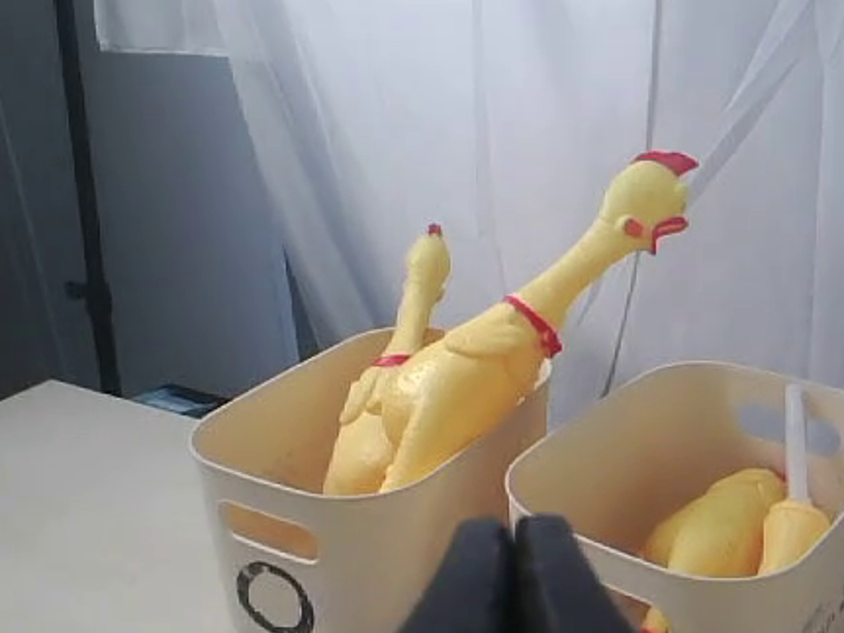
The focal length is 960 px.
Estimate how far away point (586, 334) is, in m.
0.879
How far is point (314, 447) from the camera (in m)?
0.726
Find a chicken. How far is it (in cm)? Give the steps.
Pixel: (447, 398)
Edges: (392, 446), (683, 187)
Size in the image = √((683 − 392)² + (446 − 187)²) = 390 px
True size ≈ 25.3 cm
Depth = focal length × true size / size in the image = 960 × 25.3 / 390 = 62.3 cm
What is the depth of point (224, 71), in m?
1.203
